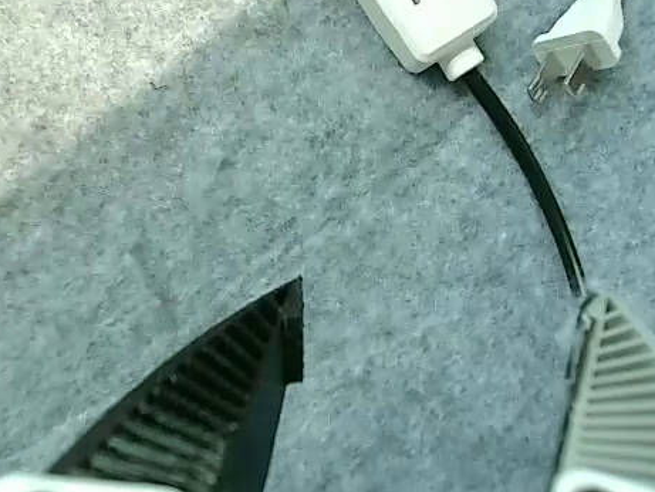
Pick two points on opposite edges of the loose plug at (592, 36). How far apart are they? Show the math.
Actual size ≈ 2.1 cm
Edges: (565, 12), (618, 59)
Size in the image = sqrt((618 - 565)^2 + (59 - 12)^2) = 71 px
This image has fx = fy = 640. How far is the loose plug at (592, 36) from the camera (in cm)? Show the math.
Depth = focal length * actual size / size in the image = 640 * 2.1 / 71 = 18.9 cm
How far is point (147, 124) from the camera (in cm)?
18.7
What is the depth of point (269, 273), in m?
0.19
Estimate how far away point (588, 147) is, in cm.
19.3
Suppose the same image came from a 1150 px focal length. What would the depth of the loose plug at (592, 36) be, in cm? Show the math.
Depth = focal length * actual size / size in the image = 1150 * 2.1 / 71 = 34.0 cm
